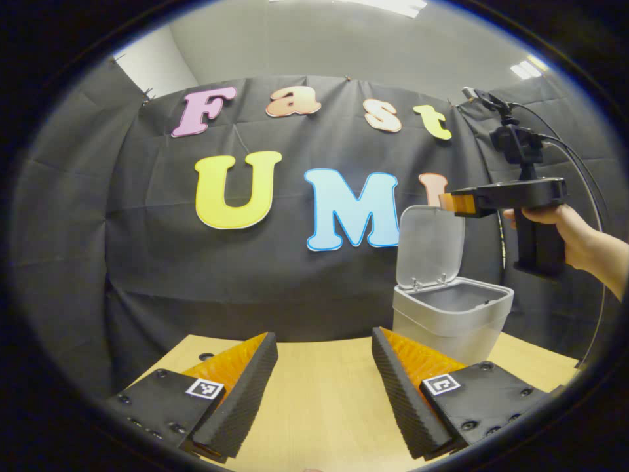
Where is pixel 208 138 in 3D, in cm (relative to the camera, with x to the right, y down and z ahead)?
(-44.2, -46.4, 70.7)

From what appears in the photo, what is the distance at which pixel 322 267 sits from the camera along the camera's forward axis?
27.97 inches

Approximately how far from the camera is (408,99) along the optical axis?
836 millimetres

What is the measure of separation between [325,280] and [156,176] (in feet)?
2.789

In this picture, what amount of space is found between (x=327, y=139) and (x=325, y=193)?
270 mm

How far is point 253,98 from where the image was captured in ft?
2.446

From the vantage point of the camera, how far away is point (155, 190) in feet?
2.181

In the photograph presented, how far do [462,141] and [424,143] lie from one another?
0.354 metres

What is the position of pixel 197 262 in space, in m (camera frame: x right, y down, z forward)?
(-0.427, 0.107, 0.674)

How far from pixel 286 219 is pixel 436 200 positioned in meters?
0.638

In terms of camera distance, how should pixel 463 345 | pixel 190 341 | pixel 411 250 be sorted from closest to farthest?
1. pixel 463 345
2. pixel 411 250
3. pixel 190 341

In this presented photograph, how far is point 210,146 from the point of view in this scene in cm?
70.5

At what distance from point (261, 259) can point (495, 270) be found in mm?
1180

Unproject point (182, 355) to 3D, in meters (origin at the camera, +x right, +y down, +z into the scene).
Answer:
(-0.468, 0.471, 0.509)

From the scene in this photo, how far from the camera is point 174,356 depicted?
1.602 feet

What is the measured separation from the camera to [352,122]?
2.531 ft

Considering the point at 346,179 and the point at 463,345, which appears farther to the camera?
the point at 346,179

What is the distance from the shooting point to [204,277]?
2.214ft

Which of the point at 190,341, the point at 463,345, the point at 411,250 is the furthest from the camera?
the point at 190,341

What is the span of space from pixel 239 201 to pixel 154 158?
1.684 ft

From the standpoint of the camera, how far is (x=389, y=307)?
0.723 m

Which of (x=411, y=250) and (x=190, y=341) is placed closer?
(x=411, y=250)

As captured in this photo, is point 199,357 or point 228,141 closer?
point 199,357
